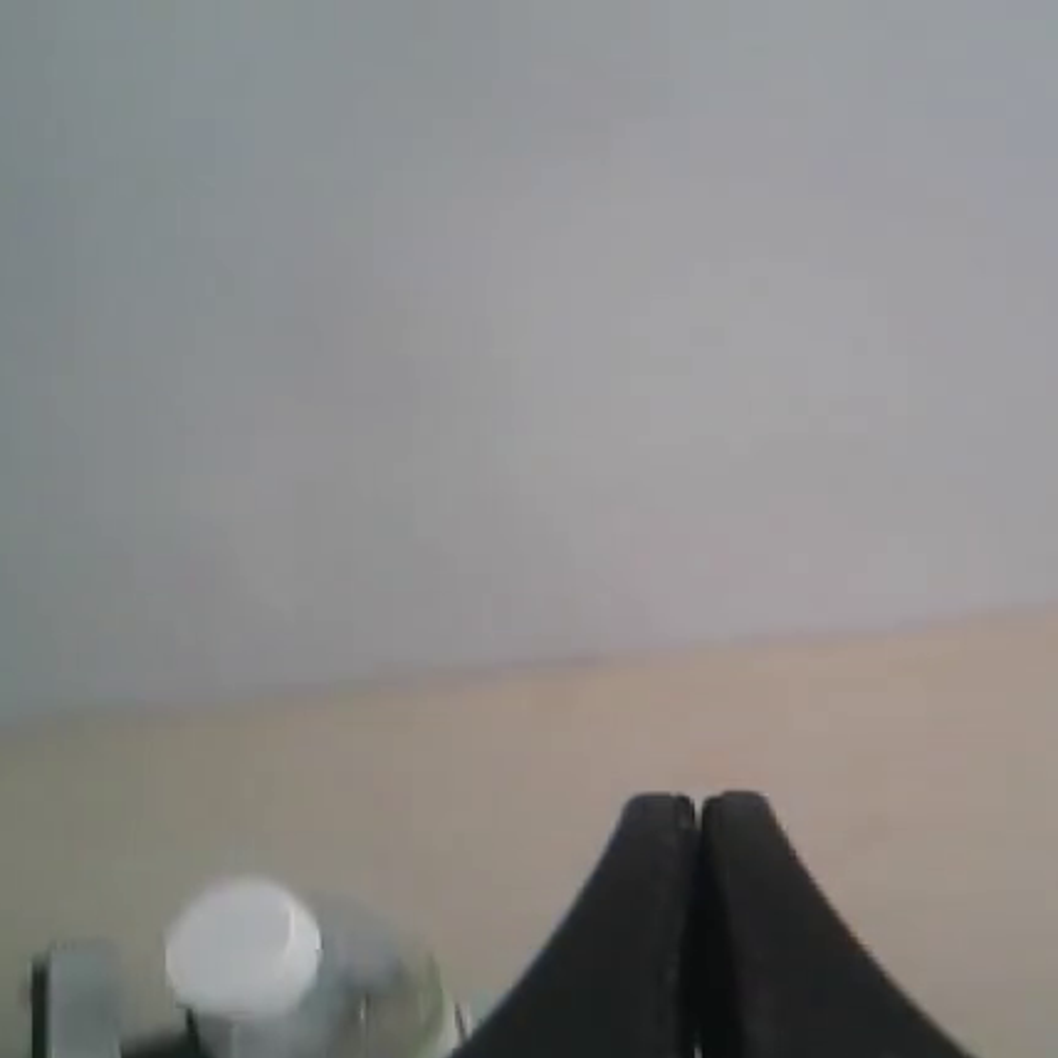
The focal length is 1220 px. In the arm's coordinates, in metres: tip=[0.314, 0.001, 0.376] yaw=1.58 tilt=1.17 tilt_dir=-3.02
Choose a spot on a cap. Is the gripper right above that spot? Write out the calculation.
Cap: at (248, 947)
Where the gripper would land: below the image
Gap right in the image ≈ -0.171 m
Gap up in the image ≈ 0.106 m
Image right, in the arm's axes = (cos(yaw), sin(yaw)) = (cos(1.58), sin(1.58)) = (-0.009, 1.000)
Image up, in the arm's axes = (-sin(yaw), cos(yaw)) = (-1.000, -0.009)
Move = gap right * image right + gap up * image up = -0.171 * (-0.009, 1.000) + 0.106 * (-1.000, -0.009) = (-0.104, -0.172) m
New position = tip + move = (0.314, 0.001) + (-0.104, -0.172) = (0.210, -0.171) m
Length of the move = sqrt((-0.104)^2 + (-0.172)^2) = 0.201 m
Lined up (within 0.02 m)? 0.201 >= 0.02, so no
